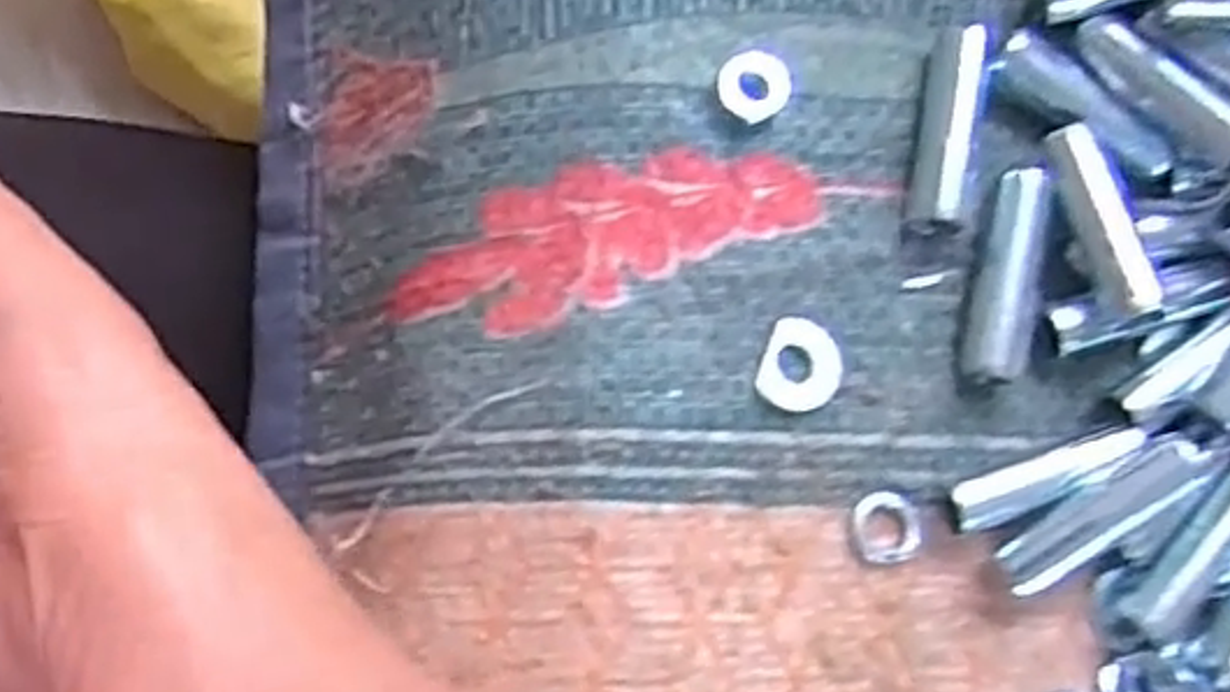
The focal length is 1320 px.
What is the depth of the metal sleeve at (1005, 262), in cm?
26.7
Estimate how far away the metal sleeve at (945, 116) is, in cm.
27.2
